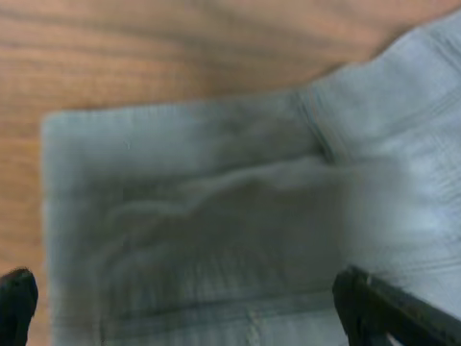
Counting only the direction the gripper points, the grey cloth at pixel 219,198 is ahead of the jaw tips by 6.1 cm.
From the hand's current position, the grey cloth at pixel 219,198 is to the right.
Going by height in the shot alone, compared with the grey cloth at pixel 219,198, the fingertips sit lower.
